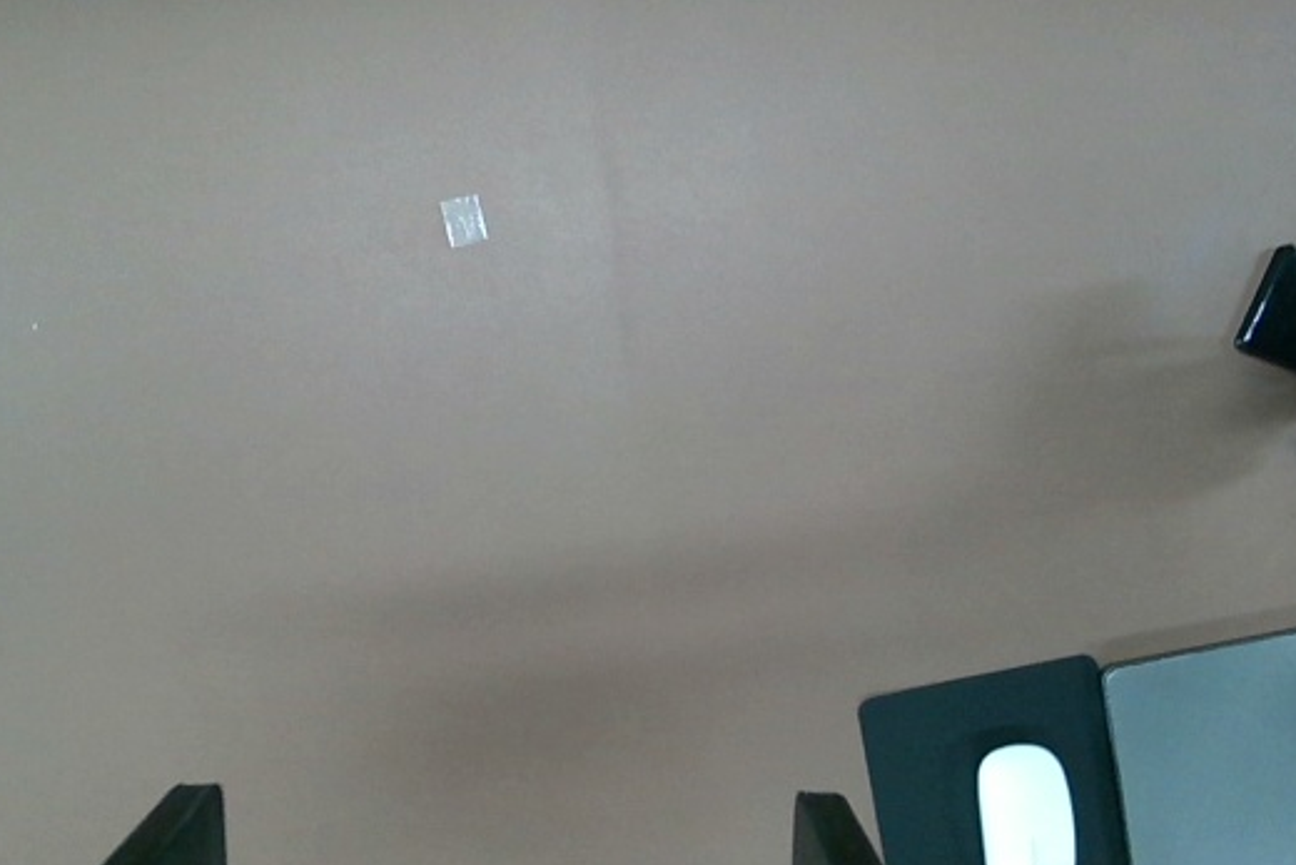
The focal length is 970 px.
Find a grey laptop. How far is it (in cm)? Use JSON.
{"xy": [1239, 736], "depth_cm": 63.6}
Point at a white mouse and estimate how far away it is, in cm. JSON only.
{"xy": [1023, 786], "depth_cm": 63.5}
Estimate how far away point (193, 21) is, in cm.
60.4
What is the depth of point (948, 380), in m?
0.623
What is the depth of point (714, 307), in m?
0.620
